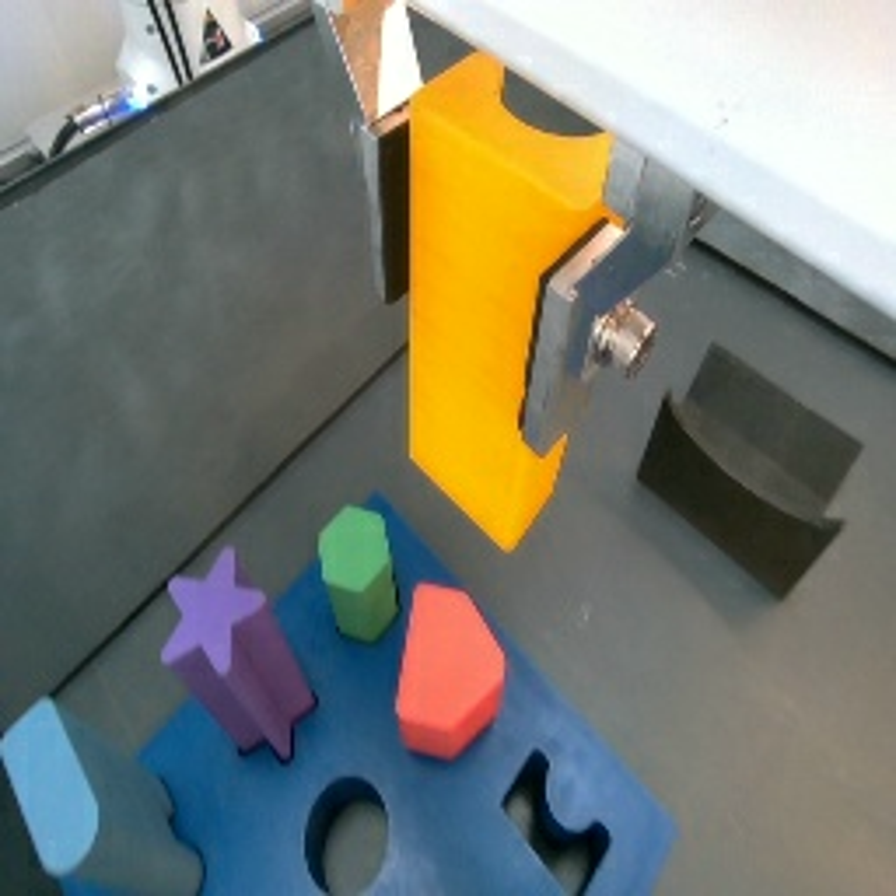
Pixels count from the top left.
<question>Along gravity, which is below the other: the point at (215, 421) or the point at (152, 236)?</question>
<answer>The point at (215, 421)</answer>
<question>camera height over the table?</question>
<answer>36.2 cm</answer>
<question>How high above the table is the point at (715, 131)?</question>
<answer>32.6 cm</answer>
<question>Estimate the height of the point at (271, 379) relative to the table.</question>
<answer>4.1 cm</answer>
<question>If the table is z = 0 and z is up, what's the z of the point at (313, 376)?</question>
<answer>2.9 cm</answer>
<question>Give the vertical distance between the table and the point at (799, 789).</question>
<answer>0.0 cm</answer>
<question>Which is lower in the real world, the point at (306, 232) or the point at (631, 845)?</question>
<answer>The point at (631, 845)</answer>
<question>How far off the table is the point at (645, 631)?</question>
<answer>0.0 cm</answer>
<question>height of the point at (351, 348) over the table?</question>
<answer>2.6 cm</answer>
